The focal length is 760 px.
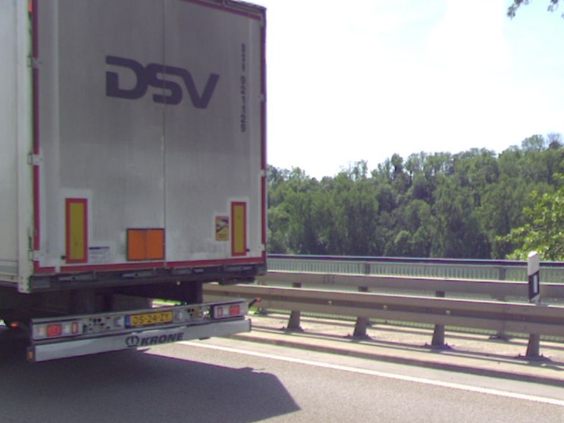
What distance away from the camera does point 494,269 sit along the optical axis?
944 cm

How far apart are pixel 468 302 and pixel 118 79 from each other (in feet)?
14.7

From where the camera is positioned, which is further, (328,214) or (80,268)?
(328,214)

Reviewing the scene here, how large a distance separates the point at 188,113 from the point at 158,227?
92 cm

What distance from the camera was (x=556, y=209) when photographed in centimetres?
2274

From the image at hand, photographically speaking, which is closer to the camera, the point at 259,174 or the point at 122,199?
the point at 122,199

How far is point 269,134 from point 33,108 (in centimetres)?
196

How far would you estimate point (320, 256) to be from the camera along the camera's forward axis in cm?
722

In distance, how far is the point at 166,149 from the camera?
6.16 meters

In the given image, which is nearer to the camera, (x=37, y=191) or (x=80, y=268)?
(x=80, y=268)

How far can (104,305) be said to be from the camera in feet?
22.9

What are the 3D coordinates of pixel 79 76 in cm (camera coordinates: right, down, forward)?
(-150, -99, 617)

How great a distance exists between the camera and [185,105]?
6.25 m

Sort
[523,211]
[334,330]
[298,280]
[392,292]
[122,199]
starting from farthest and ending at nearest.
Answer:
1. [523,211]
2. [334,330]
3. [392,292]
4. [298,280]
5. [122,199]

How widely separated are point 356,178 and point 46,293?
10.2 feet

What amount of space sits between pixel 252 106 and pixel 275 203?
0.85m

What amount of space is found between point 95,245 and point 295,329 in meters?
5.20

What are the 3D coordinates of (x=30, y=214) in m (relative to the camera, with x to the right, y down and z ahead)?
(-2.06, 0.03, 6.86)

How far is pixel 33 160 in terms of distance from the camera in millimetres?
6828

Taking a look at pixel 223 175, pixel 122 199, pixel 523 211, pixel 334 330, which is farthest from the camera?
pixel 523 211

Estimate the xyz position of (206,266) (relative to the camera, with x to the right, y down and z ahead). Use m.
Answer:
(-0.59, 0.44, 6.40)

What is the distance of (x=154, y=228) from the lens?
6.11m

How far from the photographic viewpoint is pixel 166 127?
6154 millimetres
